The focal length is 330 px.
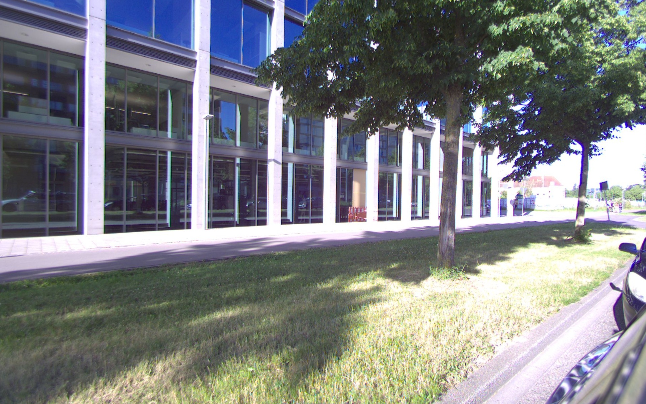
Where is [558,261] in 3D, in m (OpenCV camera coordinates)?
(5.59, 1.41, 7.81)

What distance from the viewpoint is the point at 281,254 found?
9101 millimetres

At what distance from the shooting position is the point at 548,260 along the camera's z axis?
7905 millimetres

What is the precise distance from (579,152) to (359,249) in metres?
12.7

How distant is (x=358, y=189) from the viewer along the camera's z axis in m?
23.1

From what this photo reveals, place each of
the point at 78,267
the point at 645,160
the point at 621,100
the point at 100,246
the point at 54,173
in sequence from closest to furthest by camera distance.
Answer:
the point at 78,267 < the point at 100,246 < the point at 621,100 < the point at 54,173 < the point at 645,160

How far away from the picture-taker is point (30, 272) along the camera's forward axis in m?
6.38

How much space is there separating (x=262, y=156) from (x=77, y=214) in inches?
339

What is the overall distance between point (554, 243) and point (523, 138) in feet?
13.7

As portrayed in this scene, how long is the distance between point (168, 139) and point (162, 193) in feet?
7.54

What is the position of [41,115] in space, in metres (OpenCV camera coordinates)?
(-10.25, -2.93, 12.34)

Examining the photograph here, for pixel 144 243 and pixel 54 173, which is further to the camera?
pixel 54 173

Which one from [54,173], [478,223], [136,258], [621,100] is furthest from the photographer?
[478,223]

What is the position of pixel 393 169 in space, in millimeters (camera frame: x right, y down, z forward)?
(5619, -2058, 25226)

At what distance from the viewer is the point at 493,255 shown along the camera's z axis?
8.81 metres

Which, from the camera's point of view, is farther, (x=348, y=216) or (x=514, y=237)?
(x=348, y=216)

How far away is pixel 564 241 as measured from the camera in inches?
488

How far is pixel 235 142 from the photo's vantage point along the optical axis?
1709 centimetres

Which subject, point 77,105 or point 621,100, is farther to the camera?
point 77,105

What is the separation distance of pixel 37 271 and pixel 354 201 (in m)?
18.2

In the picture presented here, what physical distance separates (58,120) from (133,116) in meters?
12.9

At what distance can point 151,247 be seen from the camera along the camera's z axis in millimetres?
9312

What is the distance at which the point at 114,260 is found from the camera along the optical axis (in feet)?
24.9
